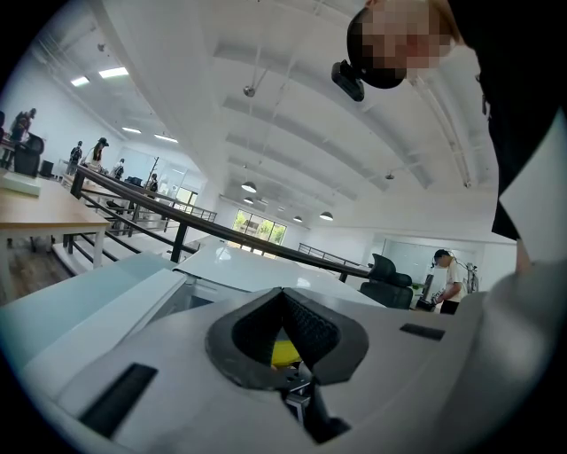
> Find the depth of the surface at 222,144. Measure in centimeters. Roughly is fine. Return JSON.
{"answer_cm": 410}
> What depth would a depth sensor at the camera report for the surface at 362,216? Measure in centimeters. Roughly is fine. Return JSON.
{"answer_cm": 487}
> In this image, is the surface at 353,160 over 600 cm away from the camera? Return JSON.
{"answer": false}
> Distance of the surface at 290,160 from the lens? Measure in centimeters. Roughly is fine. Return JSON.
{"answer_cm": 449}
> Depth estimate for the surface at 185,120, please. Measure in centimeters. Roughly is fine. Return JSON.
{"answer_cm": 188}
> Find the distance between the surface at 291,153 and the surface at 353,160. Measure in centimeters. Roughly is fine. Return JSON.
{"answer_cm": 193}
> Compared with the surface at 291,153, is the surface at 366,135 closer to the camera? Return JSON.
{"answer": true}
